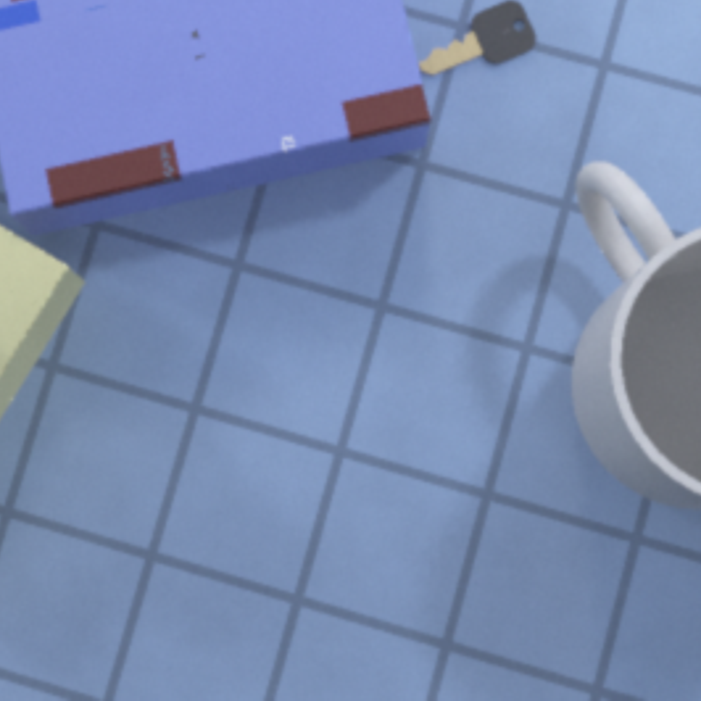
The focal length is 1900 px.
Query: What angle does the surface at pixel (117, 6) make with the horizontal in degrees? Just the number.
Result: 0
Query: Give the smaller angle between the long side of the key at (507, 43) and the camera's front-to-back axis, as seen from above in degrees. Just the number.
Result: 67
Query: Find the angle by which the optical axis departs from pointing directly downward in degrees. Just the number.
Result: 5
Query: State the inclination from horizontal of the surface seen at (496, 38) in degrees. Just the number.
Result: 0
